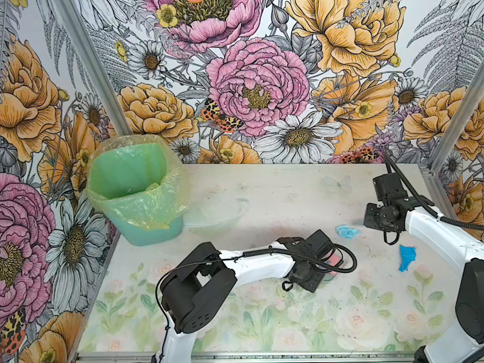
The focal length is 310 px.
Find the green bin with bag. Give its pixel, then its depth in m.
(141, 182), 1.000 m
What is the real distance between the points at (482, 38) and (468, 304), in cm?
81.0
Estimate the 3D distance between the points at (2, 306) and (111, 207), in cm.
28.9
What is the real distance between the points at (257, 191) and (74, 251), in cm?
59.7
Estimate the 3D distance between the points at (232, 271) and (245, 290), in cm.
43.0
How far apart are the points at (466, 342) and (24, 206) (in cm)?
93.4
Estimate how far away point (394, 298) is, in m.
0.901
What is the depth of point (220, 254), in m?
0.531
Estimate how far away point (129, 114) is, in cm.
107.0
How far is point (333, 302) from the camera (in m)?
0.888
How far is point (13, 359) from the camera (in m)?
0.659
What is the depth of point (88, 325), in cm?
83.2
